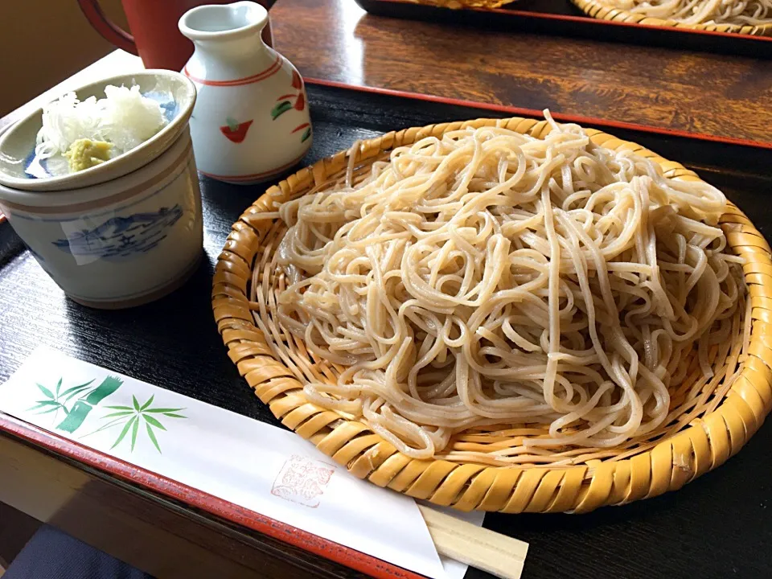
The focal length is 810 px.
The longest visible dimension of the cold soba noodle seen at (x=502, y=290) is 20 cm.
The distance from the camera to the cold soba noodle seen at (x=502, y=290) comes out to 32 cm.
